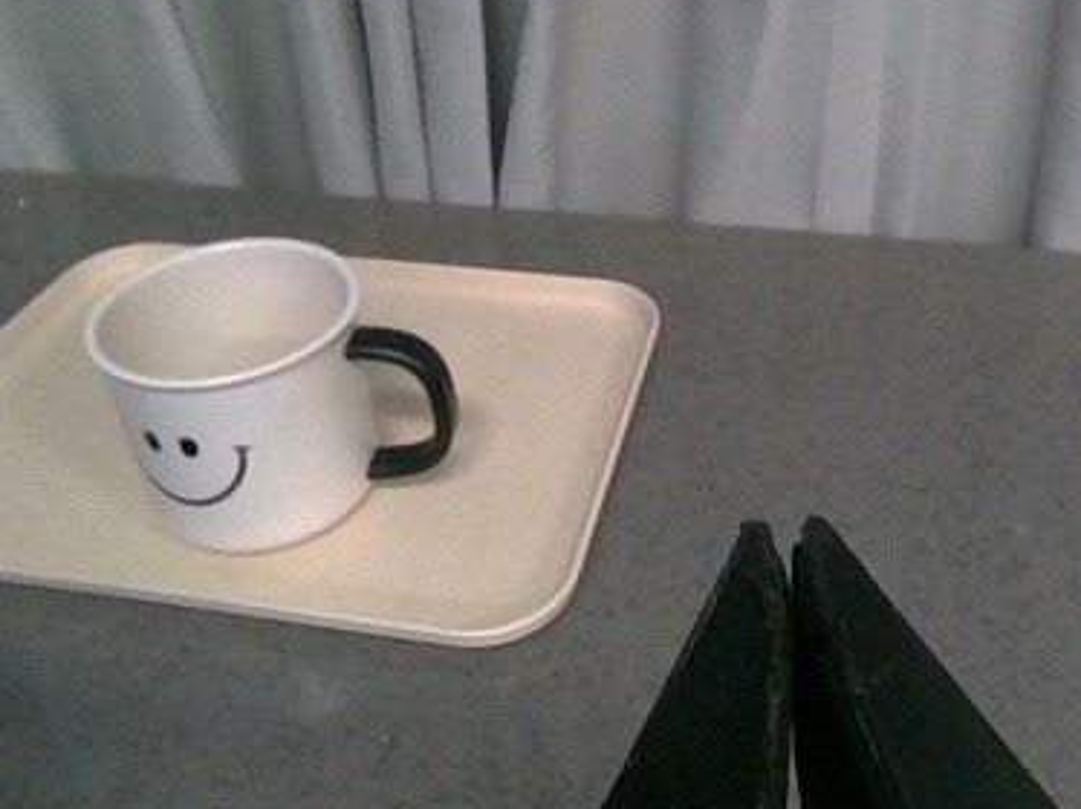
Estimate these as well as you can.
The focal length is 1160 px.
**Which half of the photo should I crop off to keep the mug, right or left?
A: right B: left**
A

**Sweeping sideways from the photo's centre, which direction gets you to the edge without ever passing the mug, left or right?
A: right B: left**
A

